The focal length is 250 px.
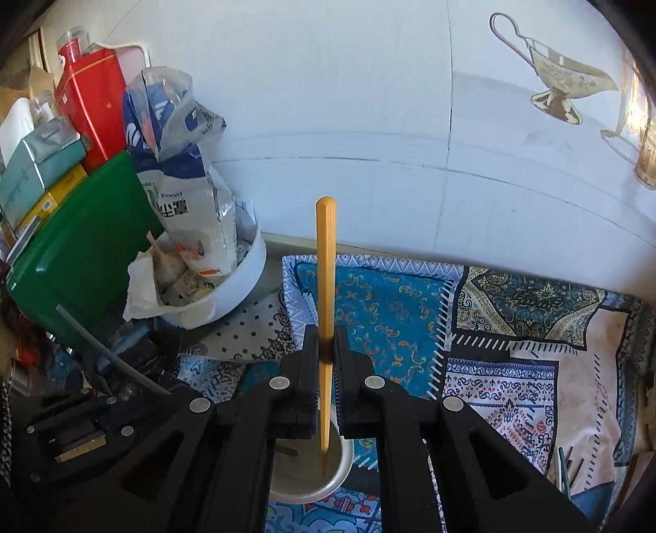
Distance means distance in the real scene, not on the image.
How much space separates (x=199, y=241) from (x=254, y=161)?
122 mm

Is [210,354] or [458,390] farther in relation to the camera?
[210,354]

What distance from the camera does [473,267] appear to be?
0.25 metres

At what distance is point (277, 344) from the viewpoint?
1.011ft

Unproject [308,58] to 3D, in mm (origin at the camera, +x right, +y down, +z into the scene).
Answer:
(-11, -188, 165)

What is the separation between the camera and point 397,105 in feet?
0.58

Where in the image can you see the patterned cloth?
[533, 369]

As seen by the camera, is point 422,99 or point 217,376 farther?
point 217,376

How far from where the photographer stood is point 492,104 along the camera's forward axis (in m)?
0.14

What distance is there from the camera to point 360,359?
9.4 cm

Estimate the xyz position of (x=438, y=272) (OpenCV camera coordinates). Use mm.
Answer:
(138, 2, 277)

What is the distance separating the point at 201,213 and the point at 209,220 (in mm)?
10

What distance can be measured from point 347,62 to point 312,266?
263 millimetres

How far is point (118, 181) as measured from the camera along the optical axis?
264 mm

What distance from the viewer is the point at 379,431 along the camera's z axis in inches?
2.48

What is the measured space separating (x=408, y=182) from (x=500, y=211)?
0.10m

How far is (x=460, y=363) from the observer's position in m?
0.25

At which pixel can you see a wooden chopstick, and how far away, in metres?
(326, 287), 0.100 metres

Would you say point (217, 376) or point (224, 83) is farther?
point (217, 376)
